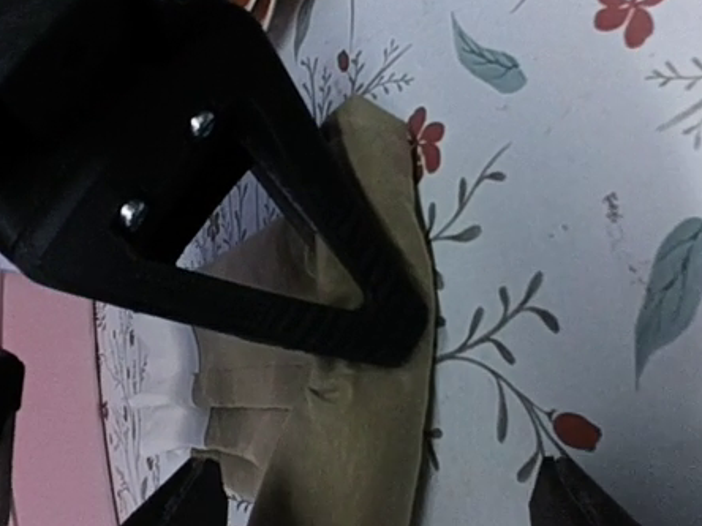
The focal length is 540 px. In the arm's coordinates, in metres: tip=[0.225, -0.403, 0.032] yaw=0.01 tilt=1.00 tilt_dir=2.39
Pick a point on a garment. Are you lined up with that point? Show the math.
Garment: pixel (317, 436)
Going straight down, the gripper lands at: (472, 459)
Gap right in the picture ≈ -0.019 m
Gap up in the picture ≈ 0.007 m
Picture right, in the arm's axes = (cos(yaw), sin(yaw)) = (cos(0.01), sin(0.01)) = (1.000, 0.010)
Picture up, in the arm's axes = (-sin(yaw), cos(yaw)) = (-0.010, 1.000)
Move = gap right × picture right + gap up × picture up = -0.019 × (1.000, 0.010) + 0.007 × (-0.010, 1.000) = (-0.019, 0.007) m
Target = tip + move = (0.225, -0.403) + (-0.019, 0.007) = (0.206, -0.396) m
Distance to move = √((-0.019)² + 0.007²) = 0.02025 m
Lined up (within 0.02 m)? 0.02025 ≥ 0.02, so no
